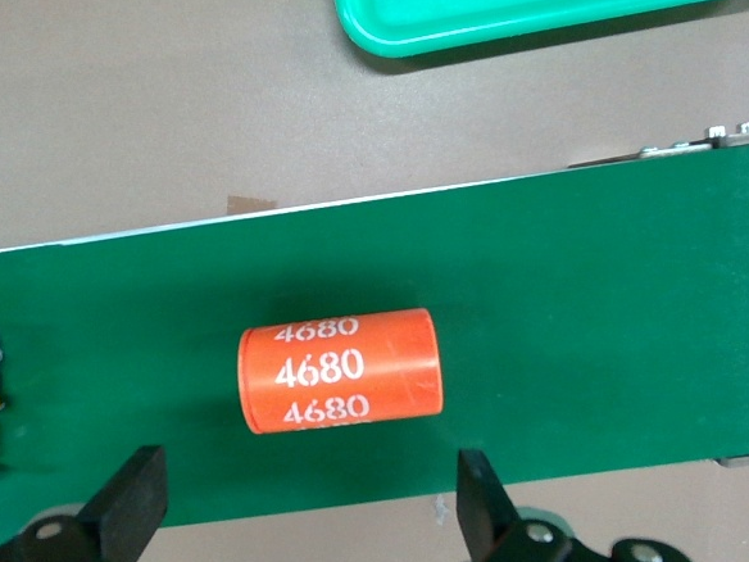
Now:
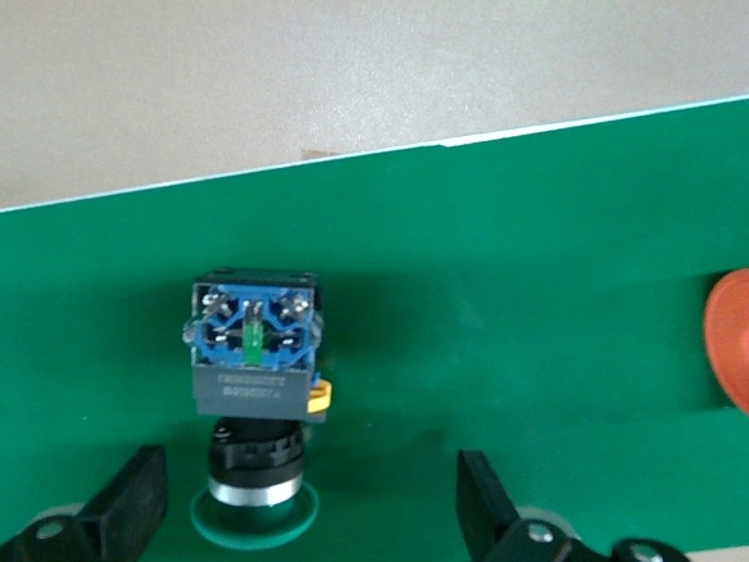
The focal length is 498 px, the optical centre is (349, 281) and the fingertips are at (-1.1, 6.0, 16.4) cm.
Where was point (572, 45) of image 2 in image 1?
[431, 121]
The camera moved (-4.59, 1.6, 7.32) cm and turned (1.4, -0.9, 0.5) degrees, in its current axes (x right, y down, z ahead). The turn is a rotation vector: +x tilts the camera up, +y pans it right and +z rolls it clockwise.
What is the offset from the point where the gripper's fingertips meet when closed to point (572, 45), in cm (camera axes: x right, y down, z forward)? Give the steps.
Same point in image 1: (431, 121)
Lens distortion: small
With the camera's turn undone = (431, 121) rotated by (-1.4, 0.9, -0.5) degrees = (437, 133)
Parallax in x = 437 − 572 = -135 px
Pixels from centre = 437 − 349 = 88 px
Depth = (focal length × move right − pixels from centre × move ahead) ÷ parallax = (498 × (-4.59) − 88 × 7.32) ÷ (-135) = (-2285.82 − 644.16) ÷ (-135) = -2929.98 ÷ (-135) = 21.7 cm
Right of the camera = (x − centre x) × depth ÷ focal length = (572 − 349) × 21.7 ÷ 498 = 9.7 cm
Down from the camera = (y − centre y) × depth ÷ focal length = (45 − 281) × 21.7 ÷ 498 = -10.3 cm
From the fingertips = (right, down, depth) − fingertips = (9.7, -10.3, 21.7) − (-1.1, 6.0, 16.4) = (10.8, -16.3, 5.3) cm
If I closed now, would that point be between the fingertips? no
